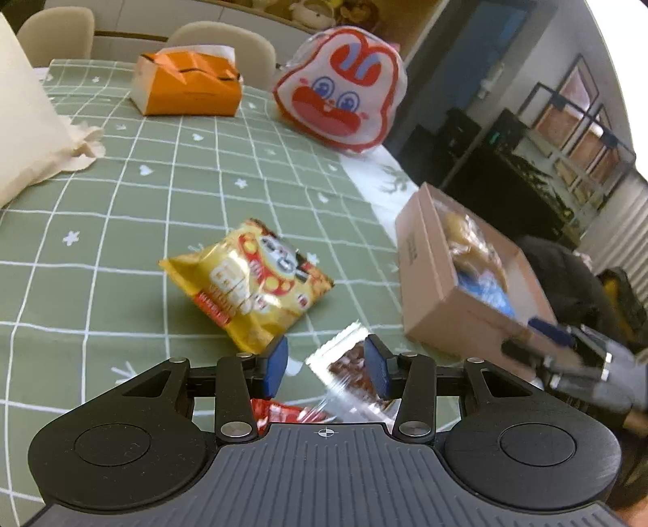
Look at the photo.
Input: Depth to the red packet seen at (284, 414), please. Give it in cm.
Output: About 14.6cm
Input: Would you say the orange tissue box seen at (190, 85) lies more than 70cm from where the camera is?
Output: No
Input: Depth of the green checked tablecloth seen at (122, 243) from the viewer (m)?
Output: About 0.177m
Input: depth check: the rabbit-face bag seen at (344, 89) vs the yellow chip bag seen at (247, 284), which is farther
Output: The rabbit-face bag
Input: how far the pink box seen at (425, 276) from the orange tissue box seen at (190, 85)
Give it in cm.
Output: About 36.1cm
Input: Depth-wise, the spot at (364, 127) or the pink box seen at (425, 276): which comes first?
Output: The pink box seen at (425, 276)
